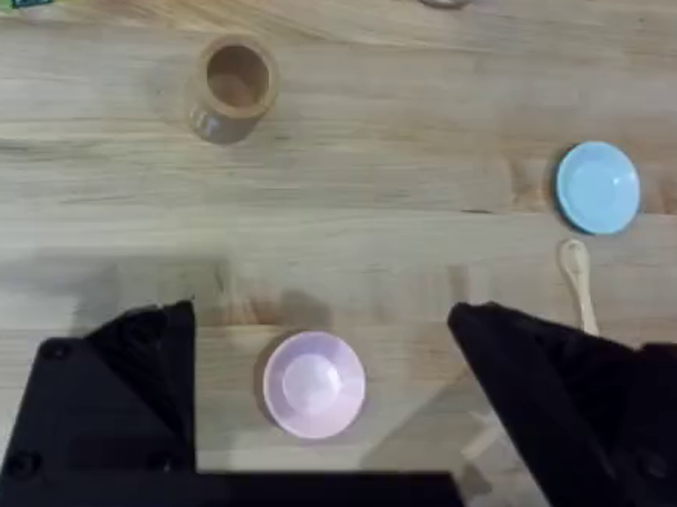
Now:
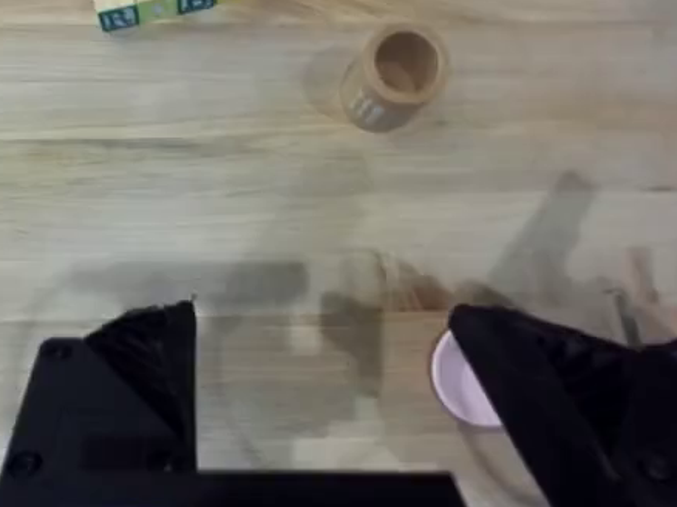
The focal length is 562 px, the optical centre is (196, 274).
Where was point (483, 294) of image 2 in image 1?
[315, 309]
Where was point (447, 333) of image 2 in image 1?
[279, 346]
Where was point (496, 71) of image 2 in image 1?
[336, 90]
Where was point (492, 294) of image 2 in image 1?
[324, 309]
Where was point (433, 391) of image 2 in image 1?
[263, 405]
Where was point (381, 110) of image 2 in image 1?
[215, 122]
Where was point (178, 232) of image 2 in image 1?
[8, 240]
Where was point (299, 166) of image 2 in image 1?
[139, 175]
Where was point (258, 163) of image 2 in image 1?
[97, 170]
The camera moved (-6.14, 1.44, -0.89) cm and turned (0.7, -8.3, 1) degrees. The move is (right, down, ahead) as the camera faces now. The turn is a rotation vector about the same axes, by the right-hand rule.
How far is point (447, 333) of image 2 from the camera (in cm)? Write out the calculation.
Match in image 1: (279, 346)
Lens distortion: small
With the camera's turn undone = (279, 346) rotated by (-0.7, 8.3, -1) degrees = (366, 353)
Shift in x = 366 − 447 = -81 px
Pixels from centre = 366 − 196 = 170 px
Depth = (focal length × move right − pixels from centre × move ahead) ÷ shift = (562 × (-6.14) − 170 × (-0.89)) ÷ (-81) = (-3450.68 − (-151.3)) ÷ (-81) = -3299.38 ÷ (-81) = 40.7 cm
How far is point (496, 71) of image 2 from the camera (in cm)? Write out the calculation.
Match in image 1: (336, 90)
Lens distortion: small
With the camera's turn undone = (336, 90) rotated by (-0.7, 8.3, -1) degrees = (422, 86)
Shift in x = 422 − 496 = -74 px
Pixels from centre = 422 − 196 = 226 px
Depth = (focal length × move right − pixels from centre × move ahead) ÷ shift = (562 × (-6.14) − 226 × (-0.89)) ÷ (-74) = (-3450.68 − (-201.14)) ÷ (-74) = -3249.54 ÷ (-74) = 43.9 cm
